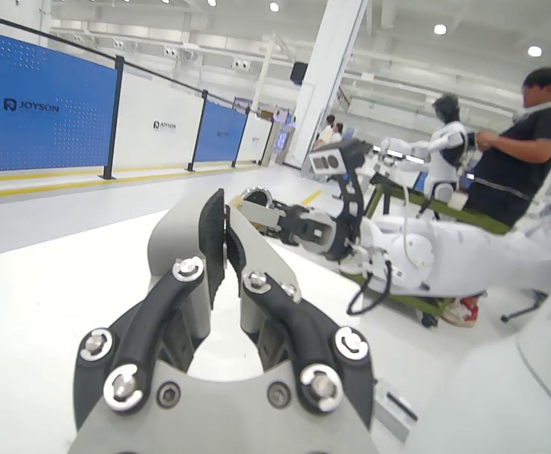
**Estimate the distance from the camera to the spot at pixel x=412, y=238.
[1] 70.5 cm
[2] 38.4 cm**
[2] 38.4 cm

**distance camera the spot at pixel x=32, y=439
[1] 11.6 cm
[2] 19.9 cm**
[2] 19.9 cm

**The spot at pixel x=114, y=125 — depth?
[1] 482.0 cm
[2] 1047.7 cm
[3] 221.8 cm**
[3] 221.8 cm

**Quick one: depth of the spot at pixel x=7, y=244?
[1] 30.6 cm
[2] 15.9 cm
[3] 112.4 cm
[4] 58.6 cm**
[3] 112.4 cm

